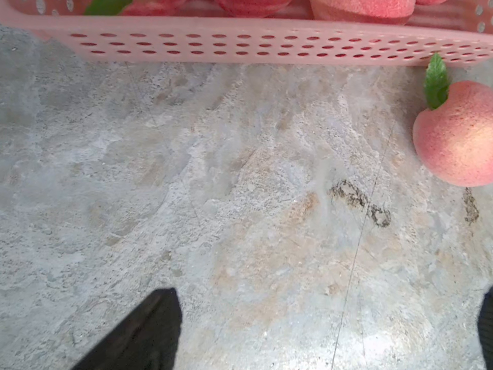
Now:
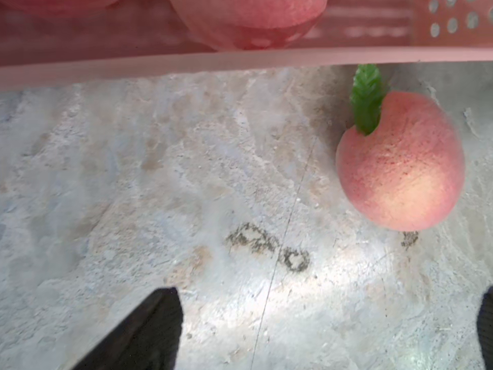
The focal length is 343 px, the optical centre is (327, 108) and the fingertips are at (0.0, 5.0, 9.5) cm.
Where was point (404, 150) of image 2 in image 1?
[469, 110]
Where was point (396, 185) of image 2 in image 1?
[465, 134]
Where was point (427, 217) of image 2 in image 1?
[490, 163]
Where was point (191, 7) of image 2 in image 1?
[337, 6]
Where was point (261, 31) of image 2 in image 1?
[379, 18]
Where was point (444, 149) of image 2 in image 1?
out of view
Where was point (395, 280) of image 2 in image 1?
[461, 250]
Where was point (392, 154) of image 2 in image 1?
[461, 112]
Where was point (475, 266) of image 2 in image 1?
out of view
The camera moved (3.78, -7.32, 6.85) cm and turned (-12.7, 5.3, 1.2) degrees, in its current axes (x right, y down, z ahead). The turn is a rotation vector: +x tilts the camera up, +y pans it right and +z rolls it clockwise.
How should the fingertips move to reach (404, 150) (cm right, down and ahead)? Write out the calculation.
In image 1: (469, 110)
Lens distortion: small
With the camera's turn undone = (469, 110) rotated by (12.7, -5.3, -1.2) degrees = (435, 31)
Shift in y = 31 - 150 = -119 px
Pixels from centre = 31 - 108 = -77 px
Depth = (focal length × move down - pixels from centre × move ahead) / shift = (343 × (-7.32) - (-77) × 6.85) / (-119) = (-2510.76 - (-527.45)) / (-119) = -1983.31 / (-119) = 16.7 cm
Right of the camera = (x - centre x) × depth / focal length = (404 - 327) × 16.7 / 343 = 3.7 cm
Down from the camera = (y - centre y) × depth / focal length = (150 - 108) × 16.7 / 343 = 2.0 cm
From the fingertips = (right, down, depth) - fingertips = (3.7, 2.0, 16.7) - (0.0, 5.0, 9.5) = (3.7, -3.0, 7.2) cm
Between the fingers? no
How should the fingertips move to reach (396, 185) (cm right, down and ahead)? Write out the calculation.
In image 1: (465, 134)
Lens distortion: small
With the camera's turn undone = (465, 134) rotated by (12.7, -5.3, -1.2) degrees = (430, 55)
Shift in y = 55 - 185 = -130 px
Pixels from centre = 55 - 108 = -53 px
Depth = (focal length × move down - pixels from centre × move ahead) / shift = (343 × (-7.32) - (-53) × 6.85) / (-130) = (-2510.76 - (-363.05)) / (-130) = -2147.71 / (-130) = 16.5 cm
Right of the camera ≈ 3.3 cm
Down from the camera ≈ 3.5 cm
From the fingertips = (right, down, depth) - fingertips = (3.3, 3.5, 16.5) - (0.0, 5.0, 9.5) = (3.3, -1.5, 7.0) cm
Between the fingers? no
